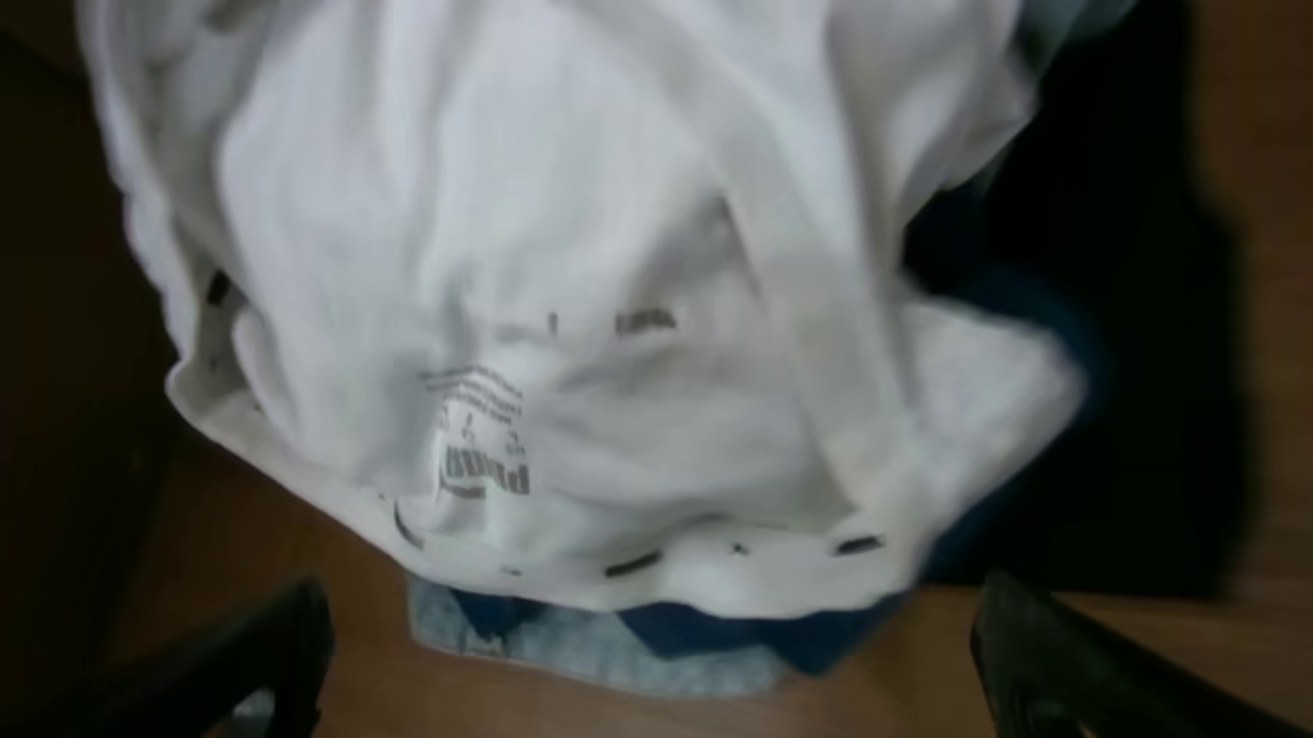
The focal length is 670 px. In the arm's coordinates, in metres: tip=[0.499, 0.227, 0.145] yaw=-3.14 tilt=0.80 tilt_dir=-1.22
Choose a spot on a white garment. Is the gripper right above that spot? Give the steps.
White garment: pixel (571, 349)
Spot straight below the gripper: (750, 590)
Offset right in the image ≈ -0.023 m
Offset up in the image ≈ 0.046 m
Image right, in the arm's axes = (cos(yaw), sin(yaw)) = (cos(-3.14), sin(-3.14)) = (-1.000, -0.002)
Image up, in the arm's axes = (-sin(yaw), cos(yaw)) = (0.002, -1.000)
Move = offset right · image right + offset up · image up = -0.023 · (-1.000, -0.002) + 0.046 · (0.002, -1.000) = (0.023, -0.046) m
Goal = tip + move = (0.499, 0.227) + (0.023, -0.046) = (0.522, 0.181) m
Distance to move = √(0.023² + (-0.046)²) = 0.051 m
Lined up (within 0.02 m)? 0.051 ≥ 0.02, so no
